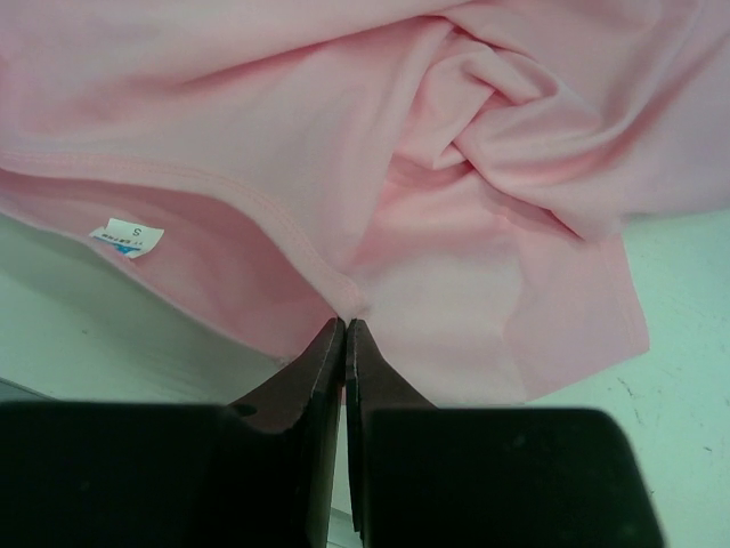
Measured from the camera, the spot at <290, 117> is 24.5 cm away.
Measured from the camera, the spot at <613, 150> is 28.0 cm away.
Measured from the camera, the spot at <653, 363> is 30.8 cm away.
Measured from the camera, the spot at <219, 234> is 23.8 cm away.
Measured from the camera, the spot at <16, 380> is 22.2 cm away.
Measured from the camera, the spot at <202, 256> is 23.8 cm away.
